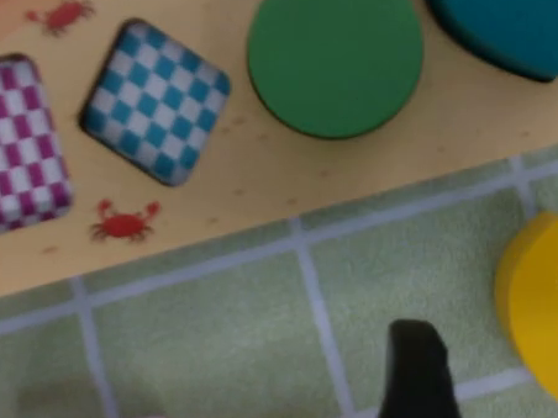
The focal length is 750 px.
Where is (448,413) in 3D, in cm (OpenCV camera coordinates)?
(1.9, 2.3, 8.3)

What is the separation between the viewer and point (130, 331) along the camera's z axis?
0.180 m

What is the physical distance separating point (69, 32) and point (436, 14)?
0.084 metres

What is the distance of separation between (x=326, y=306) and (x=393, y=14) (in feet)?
0.225

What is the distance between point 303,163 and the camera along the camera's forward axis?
0.561ft

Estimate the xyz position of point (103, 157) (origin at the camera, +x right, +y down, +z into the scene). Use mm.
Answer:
(-40, -12, 173)

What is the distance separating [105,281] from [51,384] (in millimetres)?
28

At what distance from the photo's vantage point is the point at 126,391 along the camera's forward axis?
0.592ft

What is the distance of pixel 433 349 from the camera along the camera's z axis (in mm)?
101

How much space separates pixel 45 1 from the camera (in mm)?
175

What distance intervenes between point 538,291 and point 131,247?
0.091 metres

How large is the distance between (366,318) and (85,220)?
69mm

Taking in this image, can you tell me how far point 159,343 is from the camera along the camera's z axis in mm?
180

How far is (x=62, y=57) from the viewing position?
0.175 meters

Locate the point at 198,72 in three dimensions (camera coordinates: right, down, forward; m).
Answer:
(-0.019, -0.032, 0.173)

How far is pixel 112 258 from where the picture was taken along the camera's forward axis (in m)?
0.174

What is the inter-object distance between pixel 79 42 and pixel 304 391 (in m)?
0.097

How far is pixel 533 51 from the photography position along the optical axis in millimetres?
160
